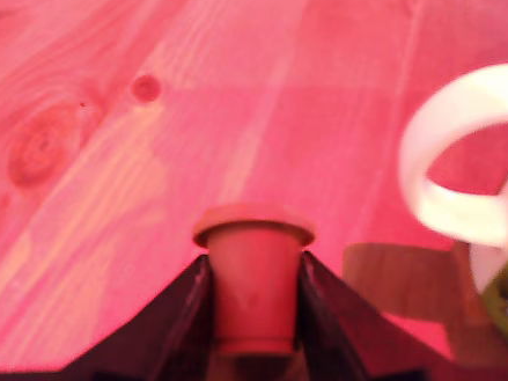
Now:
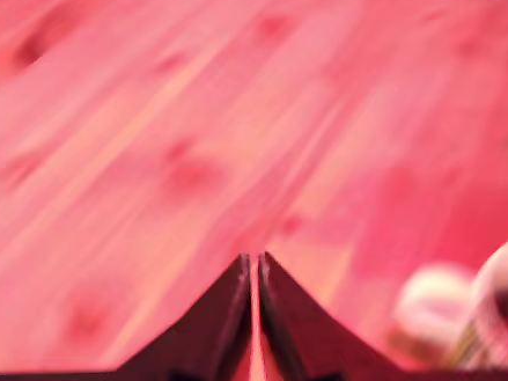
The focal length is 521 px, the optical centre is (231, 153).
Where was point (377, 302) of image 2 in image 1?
[324, 198]
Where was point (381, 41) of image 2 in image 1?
out of view
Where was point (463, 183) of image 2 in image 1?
[423, 11]
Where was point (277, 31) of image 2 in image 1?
out of view
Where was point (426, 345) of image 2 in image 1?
[425, 262]
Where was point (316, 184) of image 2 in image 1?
[191, 21]
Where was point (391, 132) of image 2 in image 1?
out of view
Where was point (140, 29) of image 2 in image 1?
out of view
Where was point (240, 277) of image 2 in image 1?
on the gripper
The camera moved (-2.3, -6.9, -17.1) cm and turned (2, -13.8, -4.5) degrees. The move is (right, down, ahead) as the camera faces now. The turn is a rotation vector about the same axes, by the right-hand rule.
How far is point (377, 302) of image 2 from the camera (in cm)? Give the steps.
Same point in image 1: (324, 198)
Lens distortion: small
Corrected for the turn = (324, 198) rotated by (-2, 13.8, 4.5) degrees = (458, 234)
Disparity in x = 458 - 377 = 81 px
Pixels from centre = 458 - 231 = 227 px
Depth = (focal length * move right - pixels from centre * move ahead) / disparity = (521 * (-2.3) - 227 * (-17.1)) / 81 = (-1198.3 - (-3881.7)) / 81 = 2683.4 / 81 = 33.1 cm
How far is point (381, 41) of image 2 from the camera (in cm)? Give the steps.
Same point in image 1: out of view, so can't triangulate
Depth by eye ~ 48.7 cm
